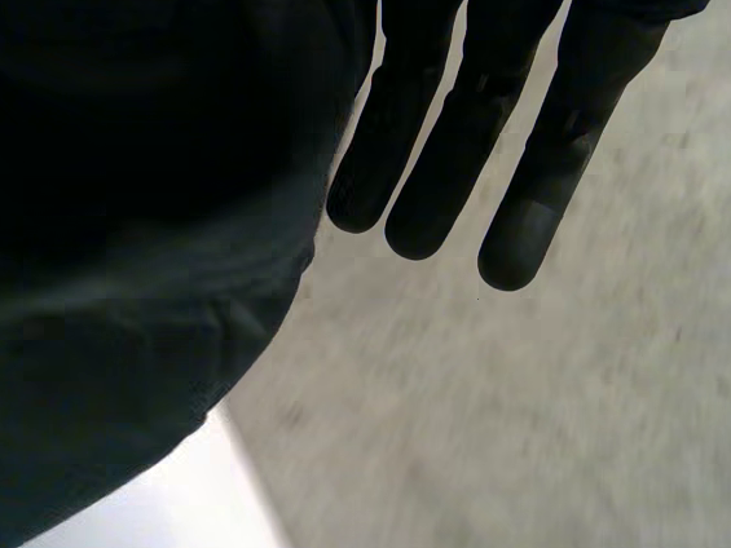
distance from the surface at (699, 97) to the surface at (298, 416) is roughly 54.2 centimetres
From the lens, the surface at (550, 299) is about 52.5 centimetres away.
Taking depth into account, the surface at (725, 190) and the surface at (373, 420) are 42.0 centimetres apart.
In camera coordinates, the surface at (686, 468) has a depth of 45.6 centimetres.
